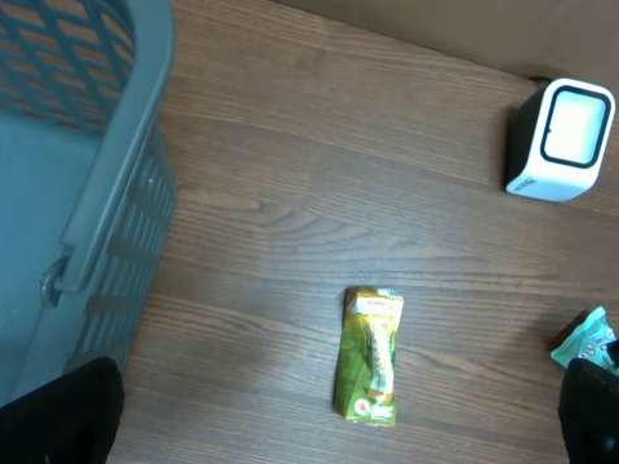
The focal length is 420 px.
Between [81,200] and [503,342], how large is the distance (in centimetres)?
46.0

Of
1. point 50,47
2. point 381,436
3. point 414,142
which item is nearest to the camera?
point 50,47

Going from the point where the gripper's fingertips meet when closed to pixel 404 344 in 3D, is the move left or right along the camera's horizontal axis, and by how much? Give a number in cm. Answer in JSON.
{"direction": "right", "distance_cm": 10.2}

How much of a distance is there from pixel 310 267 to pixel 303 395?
0.137 m

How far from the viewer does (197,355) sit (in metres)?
0.444

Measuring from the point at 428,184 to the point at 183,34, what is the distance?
13.49 inches

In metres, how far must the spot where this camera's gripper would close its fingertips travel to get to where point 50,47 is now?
0.314

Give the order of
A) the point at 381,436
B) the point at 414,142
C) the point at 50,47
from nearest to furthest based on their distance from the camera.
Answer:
1. the point at 50,47
2. the point at 381,436
3. the point at 414,142

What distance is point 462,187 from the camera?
0.505 meters

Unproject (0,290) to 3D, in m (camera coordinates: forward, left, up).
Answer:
(0.422, 0.300, -0.057)

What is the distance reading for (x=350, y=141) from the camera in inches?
19.71

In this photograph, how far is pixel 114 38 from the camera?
254mm

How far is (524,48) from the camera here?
1.611ft

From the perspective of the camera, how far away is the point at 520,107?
0.503 metres

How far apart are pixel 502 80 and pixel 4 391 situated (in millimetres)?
656

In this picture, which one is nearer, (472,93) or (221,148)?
(221,148)

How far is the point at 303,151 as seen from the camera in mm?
493

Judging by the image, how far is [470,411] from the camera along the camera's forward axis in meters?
0.460

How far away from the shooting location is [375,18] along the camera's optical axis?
1.667ft

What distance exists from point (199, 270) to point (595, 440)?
42.0 centimetres

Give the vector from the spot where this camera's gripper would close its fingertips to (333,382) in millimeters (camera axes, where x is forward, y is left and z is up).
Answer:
(357, -22, -129)

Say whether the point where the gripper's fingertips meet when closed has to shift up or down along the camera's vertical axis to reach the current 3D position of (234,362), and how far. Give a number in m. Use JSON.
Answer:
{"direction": "down", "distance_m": 0.104}

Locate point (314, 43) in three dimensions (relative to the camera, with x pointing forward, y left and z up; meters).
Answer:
(0.518, -0.006, 0.234)

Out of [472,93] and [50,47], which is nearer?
[50,47]

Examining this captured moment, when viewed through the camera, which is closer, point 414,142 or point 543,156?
point 543,156

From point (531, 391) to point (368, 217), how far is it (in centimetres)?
27.9

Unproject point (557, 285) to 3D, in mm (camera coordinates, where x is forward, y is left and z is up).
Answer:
(495, -306, -66)
